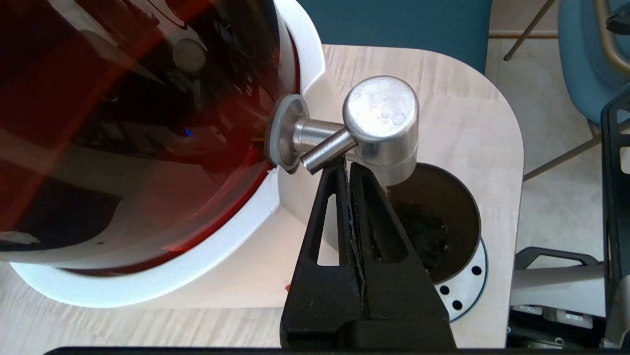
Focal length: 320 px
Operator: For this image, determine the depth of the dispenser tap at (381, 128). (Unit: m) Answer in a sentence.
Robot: Seen from the camera, the dispenser tap at (381, 128) lies at a depth of 0.099 m.
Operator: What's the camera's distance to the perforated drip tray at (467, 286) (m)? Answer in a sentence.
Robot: From where the picture was taken, the perforated drip tray at (467, 286) is about 0.277 m away.
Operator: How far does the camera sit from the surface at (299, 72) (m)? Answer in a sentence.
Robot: The camera is separated from the surface at (299, 72) by 0.163 m.
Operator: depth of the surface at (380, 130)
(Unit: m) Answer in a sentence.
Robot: The image puts the surface at (380, 130) at a depth of 0.099 m.
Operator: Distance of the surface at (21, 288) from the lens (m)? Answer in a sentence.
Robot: The camera is separated from the surface at (21, 288) by 0.486 m.
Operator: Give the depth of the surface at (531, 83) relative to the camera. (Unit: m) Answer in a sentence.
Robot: The camera is separated from the surface at (531, 83) by 1.076 m.
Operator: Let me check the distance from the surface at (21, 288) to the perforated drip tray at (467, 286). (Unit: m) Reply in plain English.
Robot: Straight-line distance, the surface at (21, 288) to the perforated drip tray at (467, 286): 0.624 m.
